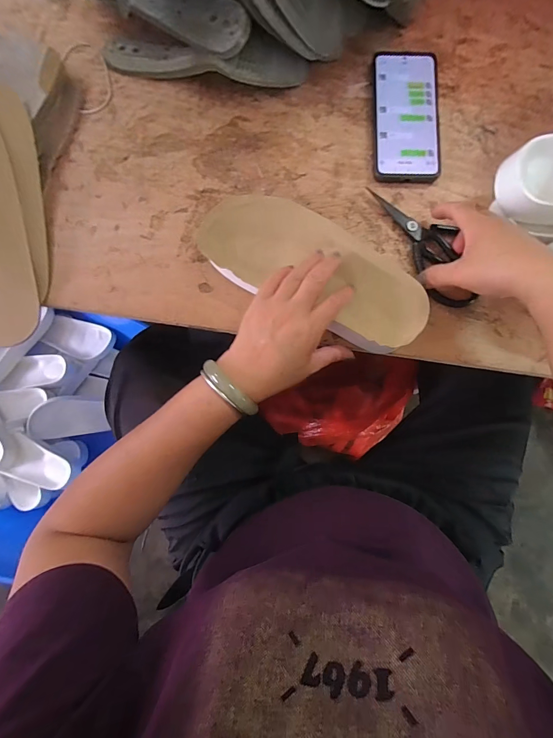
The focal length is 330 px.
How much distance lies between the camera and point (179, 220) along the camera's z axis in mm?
394

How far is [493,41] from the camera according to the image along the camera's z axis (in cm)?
42.9

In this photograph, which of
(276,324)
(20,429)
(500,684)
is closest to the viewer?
(500,684)

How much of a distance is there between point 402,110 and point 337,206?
0.14m

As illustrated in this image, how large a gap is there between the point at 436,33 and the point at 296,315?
0.44 m

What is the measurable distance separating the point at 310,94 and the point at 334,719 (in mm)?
579

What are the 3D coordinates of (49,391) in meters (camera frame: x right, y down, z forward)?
(-0.537, 0.057, 0.806)

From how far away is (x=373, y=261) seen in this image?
0.35 m

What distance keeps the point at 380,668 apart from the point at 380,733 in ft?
0.09

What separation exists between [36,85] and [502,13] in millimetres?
578

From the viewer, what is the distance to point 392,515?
341 mm

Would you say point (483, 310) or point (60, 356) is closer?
point (483, 310)

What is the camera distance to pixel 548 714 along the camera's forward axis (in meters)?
0.16

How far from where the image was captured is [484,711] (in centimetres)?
15.4

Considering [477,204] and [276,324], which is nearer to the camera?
[276,324]

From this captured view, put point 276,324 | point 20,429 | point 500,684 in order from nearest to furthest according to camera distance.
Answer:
point 500,684 → point 276,324 → point 20,429

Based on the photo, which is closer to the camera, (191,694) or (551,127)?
(191,694)

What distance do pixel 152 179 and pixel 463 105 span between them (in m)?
0.39

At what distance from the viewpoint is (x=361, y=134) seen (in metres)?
0.41

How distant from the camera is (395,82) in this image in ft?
1.34

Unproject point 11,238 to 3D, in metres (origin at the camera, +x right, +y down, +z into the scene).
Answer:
(-0.285, -0.140, 0.375)

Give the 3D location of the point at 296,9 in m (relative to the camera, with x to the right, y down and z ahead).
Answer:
(0.023, -0.368, 0.356)

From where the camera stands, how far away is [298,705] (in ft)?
0.55
